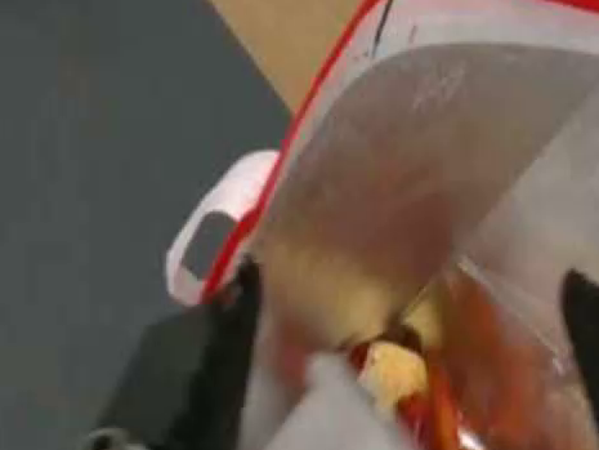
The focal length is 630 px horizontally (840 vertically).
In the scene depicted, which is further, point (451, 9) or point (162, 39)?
point (162, 39)

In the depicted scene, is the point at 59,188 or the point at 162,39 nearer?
the point at 59,188

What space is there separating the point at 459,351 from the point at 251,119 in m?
0.228

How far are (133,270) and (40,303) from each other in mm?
60

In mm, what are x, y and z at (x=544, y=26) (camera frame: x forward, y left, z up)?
(255, -101, 61)

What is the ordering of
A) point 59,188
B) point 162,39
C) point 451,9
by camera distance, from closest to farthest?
point 451,9
point 59,188
point 162,39

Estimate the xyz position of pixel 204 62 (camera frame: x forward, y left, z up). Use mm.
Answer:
(544, 76, 99)

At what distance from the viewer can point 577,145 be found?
30.6cm

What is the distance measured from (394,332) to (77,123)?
0.253 metres

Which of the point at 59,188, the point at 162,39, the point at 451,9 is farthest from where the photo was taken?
the point at 162,39

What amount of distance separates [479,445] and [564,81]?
0.754ft

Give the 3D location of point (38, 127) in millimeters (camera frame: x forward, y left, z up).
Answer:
(462, 178, 49)

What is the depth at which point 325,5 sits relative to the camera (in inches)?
25.13

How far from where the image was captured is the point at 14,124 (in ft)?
1.495

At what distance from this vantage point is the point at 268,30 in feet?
1.943

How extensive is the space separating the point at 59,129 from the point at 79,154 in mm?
19

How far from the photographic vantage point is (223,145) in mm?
516

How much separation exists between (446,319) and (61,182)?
0.893 feet

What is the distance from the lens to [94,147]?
472mm

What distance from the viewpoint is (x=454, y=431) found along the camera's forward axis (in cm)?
43.4

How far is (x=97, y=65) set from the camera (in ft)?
1.646

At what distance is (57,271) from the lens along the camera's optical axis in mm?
423
